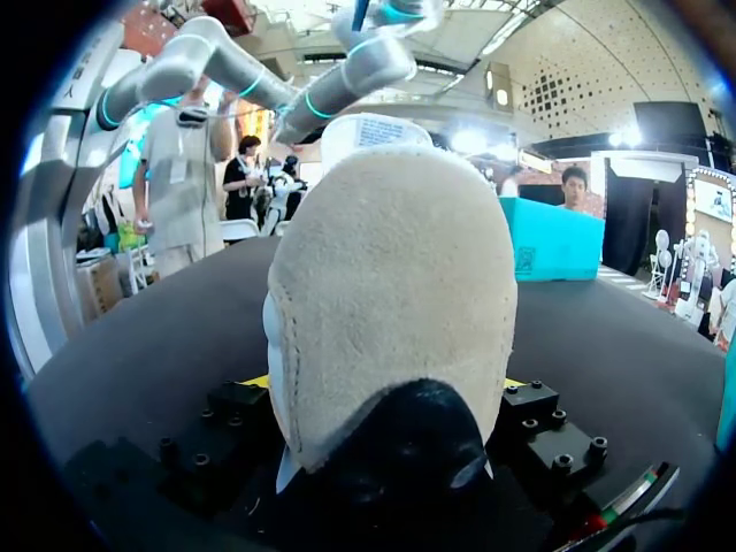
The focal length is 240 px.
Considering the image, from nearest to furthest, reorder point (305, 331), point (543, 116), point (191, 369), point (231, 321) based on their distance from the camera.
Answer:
point (305, 331) → point (191, 369) → point (231, 321) → point (543, 116)

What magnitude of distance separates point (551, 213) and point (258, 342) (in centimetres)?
46.5

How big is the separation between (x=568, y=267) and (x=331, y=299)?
1.653 feet

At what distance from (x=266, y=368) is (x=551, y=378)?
213 mm

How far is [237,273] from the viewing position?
0.379 m

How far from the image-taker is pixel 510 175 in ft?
16.580

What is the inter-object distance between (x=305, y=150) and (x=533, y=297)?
669.3 cm

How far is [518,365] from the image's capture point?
0.162 m

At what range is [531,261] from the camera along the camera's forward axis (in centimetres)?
36.3

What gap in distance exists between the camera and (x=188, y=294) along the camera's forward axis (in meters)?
0.271

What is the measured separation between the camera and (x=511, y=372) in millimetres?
156

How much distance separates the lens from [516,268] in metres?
0.363

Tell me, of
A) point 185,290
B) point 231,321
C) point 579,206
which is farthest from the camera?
point 579,206

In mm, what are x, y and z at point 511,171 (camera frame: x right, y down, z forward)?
(3205, -2798, 5044)

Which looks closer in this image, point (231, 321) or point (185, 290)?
point (231, 321)

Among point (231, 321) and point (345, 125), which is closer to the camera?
point (345, 125)

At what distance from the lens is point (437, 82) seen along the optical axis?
4725mm

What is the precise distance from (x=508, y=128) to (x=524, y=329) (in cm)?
694.1

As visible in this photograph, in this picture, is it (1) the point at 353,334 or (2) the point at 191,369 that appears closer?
(1) the point at 353,334

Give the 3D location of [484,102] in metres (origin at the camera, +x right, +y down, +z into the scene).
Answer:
(2.672, -4.779, 4.705)

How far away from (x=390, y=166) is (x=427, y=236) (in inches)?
0.71

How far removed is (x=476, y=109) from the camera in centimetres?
483.2

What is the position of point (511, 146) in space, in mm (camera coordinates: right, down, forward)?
(3320, -3561, 4965)
